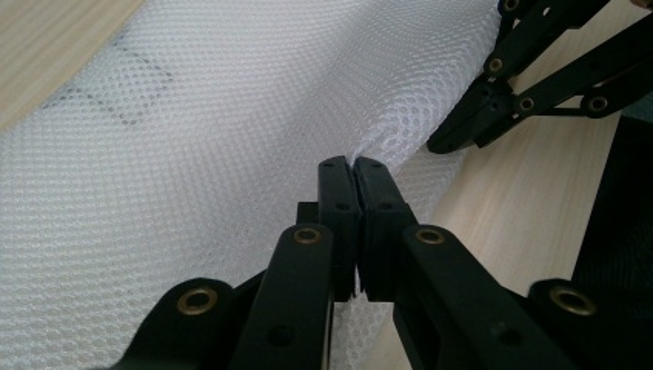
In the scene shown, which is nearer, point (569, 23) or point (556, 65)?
point (569, 23)

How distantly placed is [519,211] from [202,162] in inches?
6.44

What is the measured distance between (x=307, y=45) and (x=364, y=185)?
13.0 centimetres

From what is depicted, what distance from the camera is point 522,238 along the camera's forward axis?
0.549 ft

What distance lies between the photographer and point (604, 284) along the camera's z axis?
0.600 ft

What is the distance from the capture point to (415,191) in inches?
5.97

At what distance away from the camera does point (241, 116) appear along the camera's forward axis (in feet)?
0.58

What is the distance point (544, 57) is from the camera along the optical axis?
0.21 metres

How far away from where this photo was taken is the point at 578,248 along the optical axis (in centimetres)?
16.7

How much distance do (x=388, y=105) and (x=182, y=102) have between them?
0.12m

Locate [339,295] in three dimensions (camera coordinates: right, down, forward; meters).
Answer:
(0.003, 0.027, 0.083)

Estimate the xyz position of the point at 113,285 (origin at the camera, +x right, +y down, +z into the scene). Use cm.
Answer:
(-8.6, 4.1, 13.4)

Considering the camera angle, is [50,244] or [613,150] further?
[613,150]

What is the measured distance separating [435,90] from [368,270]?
6.6cm

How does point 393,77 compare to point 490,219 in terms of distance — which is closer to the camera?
point 393,77

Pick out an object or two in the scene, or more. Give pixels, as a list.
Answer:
- mesh (231, 116)

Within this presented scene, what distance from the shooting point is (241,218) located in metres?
0.15

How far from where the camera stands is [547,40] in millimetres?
126
